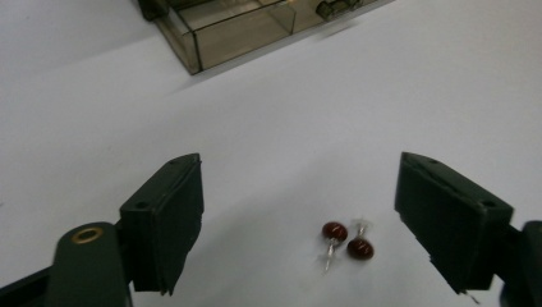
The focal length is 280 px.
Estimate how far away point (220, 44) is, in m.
0.167
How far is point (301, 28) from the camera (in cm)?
20.2
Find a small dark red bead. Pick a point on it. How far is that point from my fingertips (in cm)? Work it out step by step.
Where the fingertips would meet: at (294, 172), depth ≈ 11.4 cm
Small dark red bead: at (359, 248), depth ≈ 12.5 cm
Ahead = object depth - fingertip depth = 12.5 - 11.4 = 1.1 cm
Right of the fingertips ≈ 3.1 cm
Down from the fingertips ≈ 3.6 cm
Total distance = √(ahead² + right² + down²) = √(1.1² + 3.1² + 3.6²) = 4.9 cm
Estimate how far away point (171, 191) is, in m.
0.072
